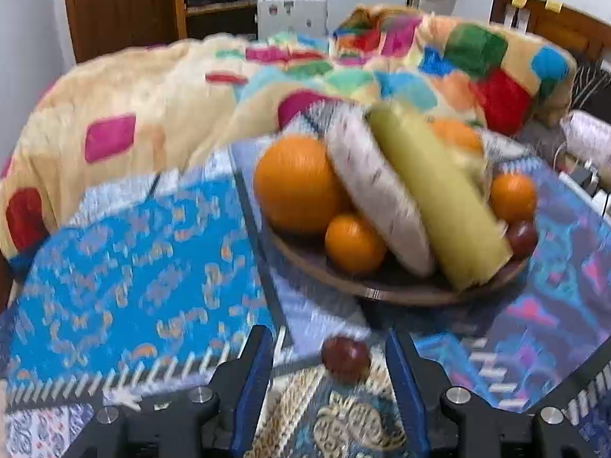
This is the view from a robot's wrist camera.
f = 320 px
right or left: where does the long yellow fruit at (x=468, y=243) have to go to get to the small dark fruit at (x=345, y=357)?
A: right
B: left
B: left
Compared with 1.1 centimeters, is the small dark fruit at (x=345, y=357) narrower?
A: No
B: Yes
A: No
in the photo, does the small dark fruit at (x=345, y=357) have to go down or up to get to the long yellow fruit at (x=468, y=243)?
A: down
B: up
B: up
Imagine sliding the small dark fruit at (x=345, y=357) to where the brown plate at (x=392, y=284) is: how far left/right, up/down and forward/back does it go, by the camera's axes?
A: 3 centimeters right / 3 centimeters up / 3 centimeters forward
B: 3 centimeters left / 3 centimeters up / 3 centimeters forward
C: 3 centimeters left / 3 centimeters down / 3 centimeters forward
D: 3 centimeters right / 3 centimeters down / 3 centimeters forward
A: 3 centimeters right / 3 centimeters up / 3 centimeters forward
